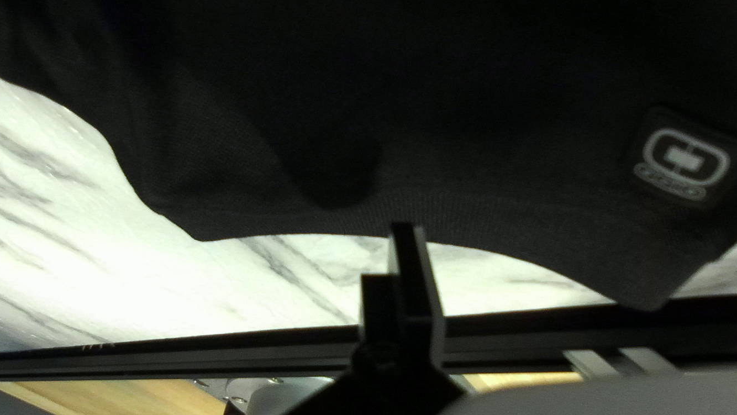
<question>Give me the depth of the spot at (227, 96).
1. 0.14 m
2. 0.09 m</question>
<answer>1.</answer>
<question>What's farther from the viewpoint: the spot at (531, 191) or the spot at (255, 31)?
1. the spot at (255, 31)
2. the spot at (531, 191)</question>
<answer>2.</answer>
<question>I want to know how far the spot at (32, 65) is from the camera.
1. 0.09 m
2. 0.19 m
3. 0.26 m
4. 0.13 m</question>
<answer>4.</answer>
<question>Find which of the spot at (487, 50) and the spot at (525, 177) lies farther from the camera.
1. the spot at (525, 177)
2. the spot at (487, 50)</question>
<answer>1.</answer>
